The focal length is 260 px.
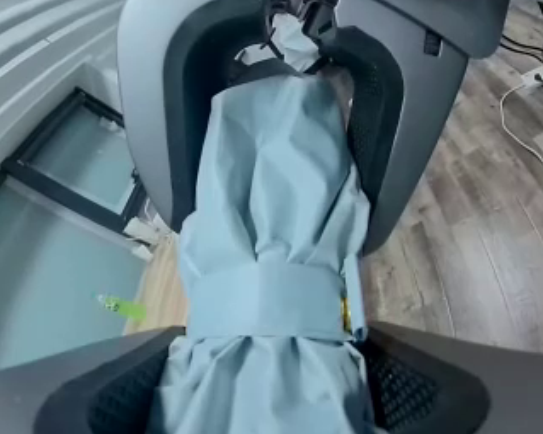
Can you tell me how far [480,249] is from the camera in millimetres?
821

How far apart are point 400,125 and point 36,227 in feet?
6.17

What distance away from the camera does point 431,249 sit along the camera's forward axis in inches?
38.48

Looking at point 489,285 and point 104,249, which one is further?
point 104,249

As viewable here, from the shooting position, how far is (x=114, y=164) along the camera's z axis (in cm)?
176.7

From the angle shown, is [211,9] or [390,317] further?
[390,317]

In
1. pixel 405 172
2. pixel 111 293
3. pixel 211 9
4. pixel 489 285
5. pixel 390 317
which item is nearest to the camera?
pixel 211 9

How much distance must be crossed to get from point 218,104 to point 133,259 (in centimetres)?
184.1

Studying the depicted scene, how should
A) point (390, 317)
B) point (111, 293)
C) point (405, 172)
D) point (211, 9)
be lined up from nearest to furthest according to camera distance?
point (211, 9), point (405, 172), point (390, 317), point (111, 293)

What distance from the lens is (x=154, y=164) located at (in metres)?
0.08

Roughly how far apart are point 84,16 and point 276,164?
2372 mm

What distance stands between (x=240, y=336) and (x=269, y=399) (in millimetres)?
22

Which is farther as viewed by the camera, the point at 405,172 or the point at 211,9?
the point at 405,172

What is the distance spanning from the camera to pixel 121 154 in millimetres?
1842

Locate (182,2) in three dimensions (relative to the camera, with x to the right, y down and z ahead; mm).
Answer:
(-25, -62, 56)

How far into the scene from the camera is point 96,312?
4.405 ft

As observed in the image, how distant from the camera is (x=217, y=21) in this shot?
0.198ft

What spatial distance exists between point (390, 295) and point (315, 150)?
1118mm

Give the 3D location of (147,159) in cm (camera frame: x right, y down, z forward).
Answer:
(-4.4, -2.0, 8.2)

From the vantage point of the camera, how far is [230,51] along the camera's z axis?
0.268ft

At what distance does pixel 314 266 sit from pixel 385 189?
0.128 ft

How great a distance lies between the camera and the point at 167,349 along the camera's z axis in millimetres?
91

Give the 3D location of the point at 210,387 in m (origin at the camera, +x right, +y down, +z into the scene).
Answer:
(-0.018, 0.052, 0.070)
